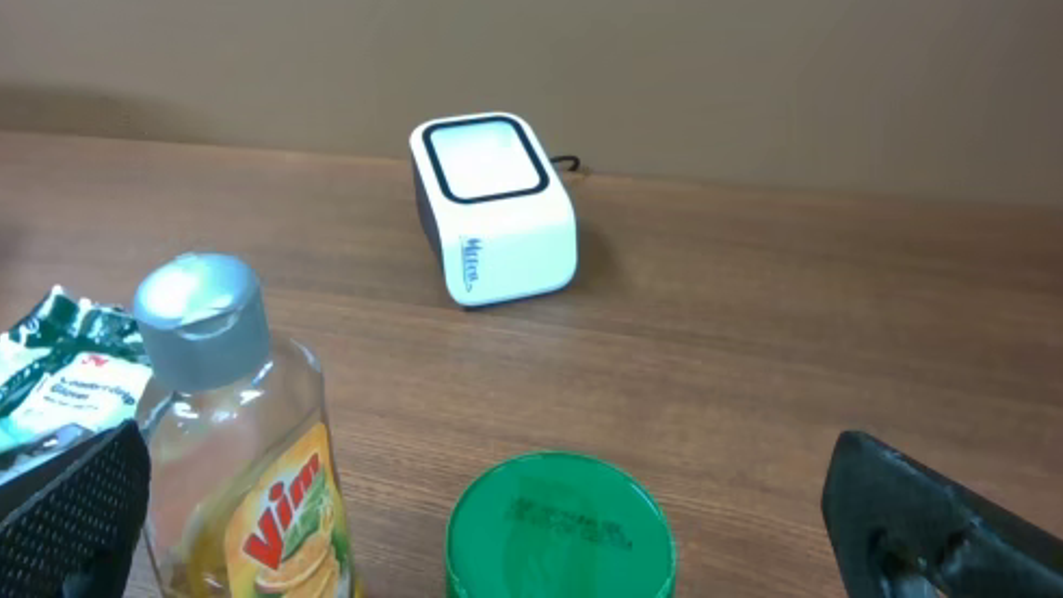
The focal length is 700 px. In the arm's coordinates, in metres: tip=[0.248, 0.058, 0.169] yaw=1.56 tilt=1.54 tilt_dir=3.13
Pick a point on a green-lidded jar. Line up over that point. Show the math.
Green-lidded jar: pixel (559, 534)
Where the gripper would land: below the picture
Gap right in the picture: about 0.019 m
Gap up in the picture: about 0.070 m
Picture right, in the arm's axes = (cos(yaw), sin(yaw)) = (cos(1.56), sin(1.56)) = (0.011, 1.000)
Picture up, in the arm's axes = (-sin(yaw), cos(yaw)) = (-1.000, 0.011)
Move = gap right * picture right + gap up * picture up = 0.019 * (0.011, 1.000) + 0.070 * (-1.000, 0.011) = (-0.070, 0.020) m
Target = tip + move = (0.248, 0.058) + (-0.070, 0.020) = (0.178, 0.078) m
Distance to move = sqrt((-0.070)^2 + 0.020^2) = 0.073 m
Lined up already (within 0.02 m)? 0.073 >= 0.02, so no
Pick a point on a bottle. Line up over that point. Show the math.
Bottle: pixel (245, 508)
Where the gripper would land: below the picture
Gap right in the picture: about -0.067 m
Gap up in the picture: about 0.064 m
Picture right, in the arm's axes = (cos(yaw), sin(yaw)) = (cos(1.56), sin(1.56)) = (0.011, 1.000)
Picture up, in the arm's axes = (-sin(yaw), cos(yaw)) = (-1.000, 0.011)
Move = gap right * picture right + gap up * picture up = -0.067 * (0.011, 1.000) + 0.064 * (-1.000, 0.011) = (-0.065, -0.066) m
Target = tip + move = (0.248, 0.058) + (-0.065, -0.066) = (0.183, -0.008) m
Distance to move = sqrt((-0.065)^2 + (-0.066)^2) = 0.093 m
Lined up already (within 0.02 m)? 0.093 >= 0.02, so no
